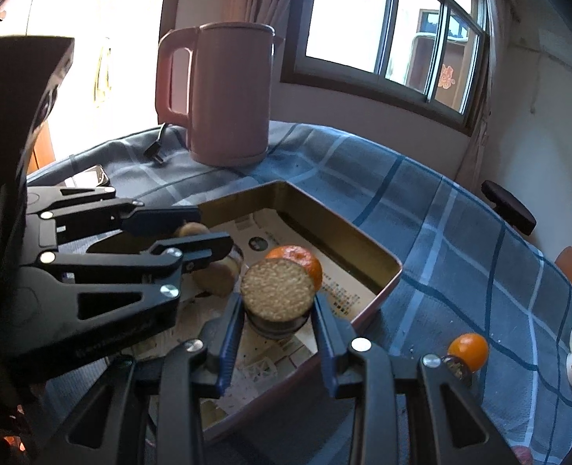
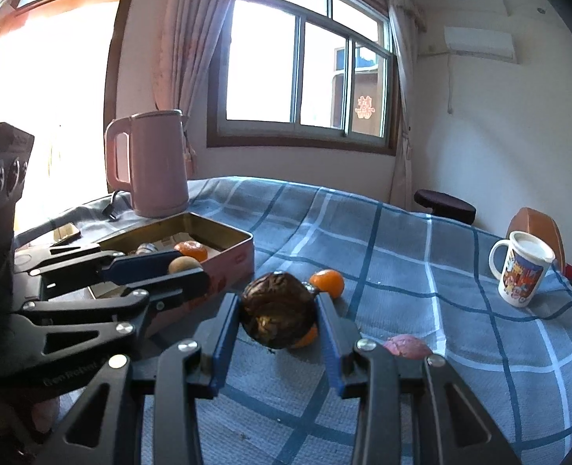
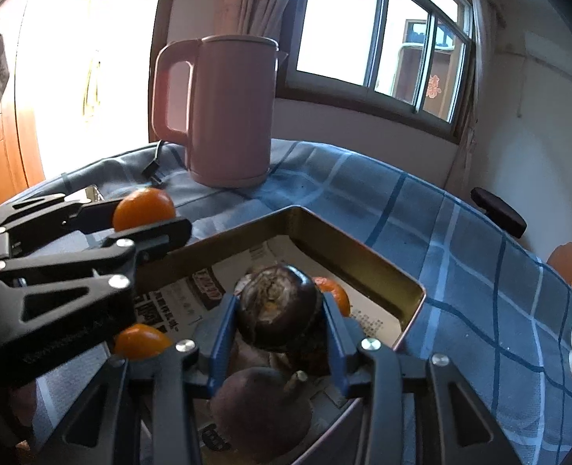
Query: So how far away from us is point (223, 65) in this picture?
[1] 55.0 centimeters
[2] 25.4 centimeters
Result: 2
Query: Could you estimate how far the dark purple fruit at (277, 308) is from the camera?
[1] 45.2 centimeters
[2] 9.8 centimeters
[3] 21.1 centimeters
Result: 2
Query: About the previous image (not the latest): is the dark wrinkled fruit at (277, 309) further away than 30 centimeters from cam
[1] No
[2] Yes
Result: 1
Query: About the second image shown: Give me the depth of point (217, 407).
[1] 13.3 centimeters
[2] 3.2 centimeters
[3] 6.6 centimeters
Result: 1
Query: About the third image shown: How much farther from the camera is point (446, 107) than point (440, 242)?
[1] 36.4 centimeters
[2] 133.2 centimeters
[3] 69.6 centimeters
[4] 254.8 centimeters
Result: 2
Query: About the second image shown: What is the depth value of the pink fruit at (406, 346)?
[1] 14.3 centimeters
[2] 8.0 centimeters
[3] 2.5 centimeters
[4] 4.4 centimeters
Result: 1
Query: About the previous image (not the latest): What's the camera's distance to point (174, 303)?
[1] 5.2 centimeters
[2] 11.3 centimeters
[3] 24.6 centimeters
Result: 2
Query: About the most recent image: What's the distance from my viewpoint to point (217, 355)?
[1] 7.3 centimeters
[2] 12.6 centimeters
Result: 1
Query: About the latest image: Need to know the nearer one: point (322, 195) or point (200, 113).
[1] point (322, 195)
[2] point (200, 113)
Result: 2
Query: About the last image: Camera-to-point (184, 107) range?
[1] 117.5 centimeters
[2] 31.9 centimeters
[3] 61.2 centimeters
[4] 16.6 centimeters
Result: 2
